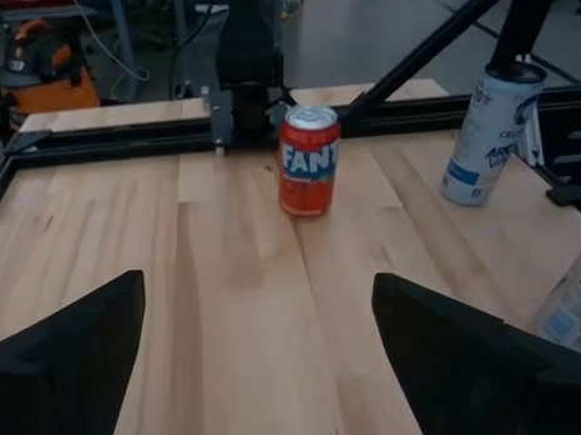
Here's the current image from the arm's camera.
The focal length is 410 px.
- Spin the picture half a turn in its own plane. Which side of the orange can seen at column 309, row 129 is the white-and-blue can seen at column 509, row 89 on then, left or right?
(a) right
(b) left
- b
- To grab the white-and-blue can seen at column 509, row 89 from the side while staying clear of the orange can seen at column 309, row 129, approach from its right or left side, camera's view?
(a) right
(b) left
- a
